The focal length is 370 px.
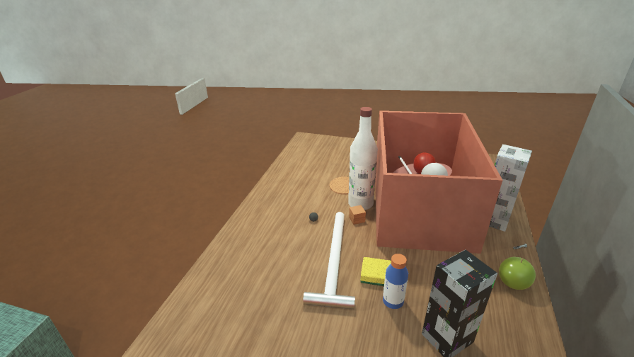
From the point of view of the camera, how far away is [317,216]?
1047mm

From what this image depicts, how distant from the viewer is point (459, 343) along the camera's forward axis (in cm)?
69.1

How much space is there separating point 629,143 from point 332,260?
82.6 centimetres

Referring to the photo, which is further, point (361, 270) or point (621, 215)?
point (621, 215)

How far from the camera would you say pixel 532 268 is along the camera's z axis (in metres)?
0.814

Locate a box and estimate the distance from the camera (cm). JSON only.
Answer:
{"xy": [512, 178], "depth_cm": 92.9}

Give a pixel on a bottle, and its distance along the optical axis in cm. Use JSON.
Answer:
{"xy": [363, 163], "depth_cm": 101.5}

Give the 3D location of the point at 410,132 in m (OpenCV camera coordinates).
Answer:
(0.296, -0.147, 1.184)

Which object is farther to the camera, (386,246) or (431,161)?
(431,161)

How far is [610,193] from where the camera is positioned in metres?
1.020

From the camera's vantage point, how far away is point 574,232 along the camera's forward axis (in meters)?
1.204

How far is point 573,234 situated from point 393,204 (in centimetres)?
73.3

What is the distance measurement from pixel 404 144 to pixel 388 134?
62mm

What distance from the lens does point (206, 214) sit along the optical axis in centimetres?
231.1

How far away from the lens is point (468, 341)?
71.3 cm

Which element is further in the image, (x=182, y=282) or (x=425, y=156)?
(x=425, y=156)

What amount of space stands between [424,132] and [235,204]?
1.523 meters

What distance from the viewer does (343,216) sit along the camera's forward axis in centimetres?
104.4

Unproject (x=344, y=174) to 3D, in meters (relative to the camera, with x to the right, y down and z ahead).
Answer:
(0.095, -0.013, 1.267)
